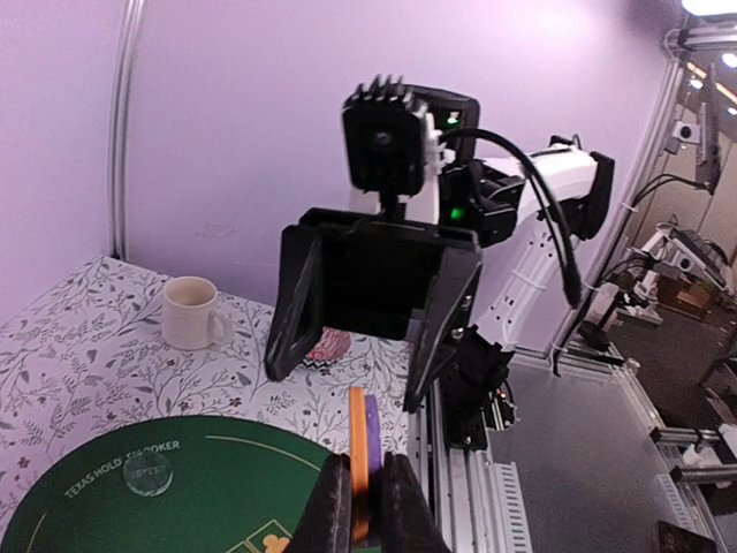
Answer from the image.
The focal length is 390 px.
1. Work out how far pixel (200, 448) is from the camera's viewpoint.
0.432m
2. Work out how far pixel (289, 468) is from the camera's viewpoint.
0.445m
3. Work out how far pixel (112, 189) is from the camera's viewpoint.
0.717m
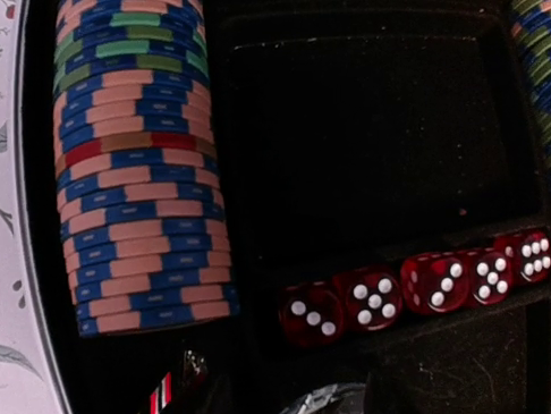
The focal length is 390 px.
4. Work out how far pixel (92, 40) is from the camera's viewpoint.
0.071m
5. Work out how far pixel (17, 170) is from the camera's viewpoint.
0.078m
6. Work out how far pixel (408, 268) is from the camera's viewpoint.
0.100m
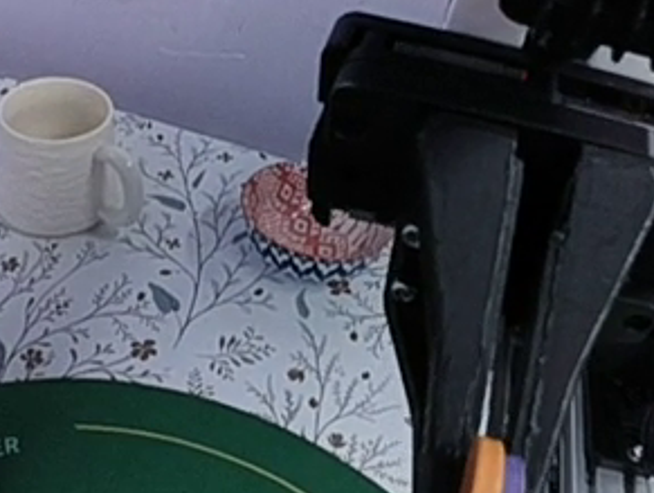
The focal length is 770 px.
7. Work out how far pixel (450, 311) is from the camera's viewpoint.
0.134m
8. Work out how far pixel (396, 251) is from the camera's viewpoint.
0.181m
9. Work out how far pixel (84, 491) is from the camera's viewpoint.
0.411m
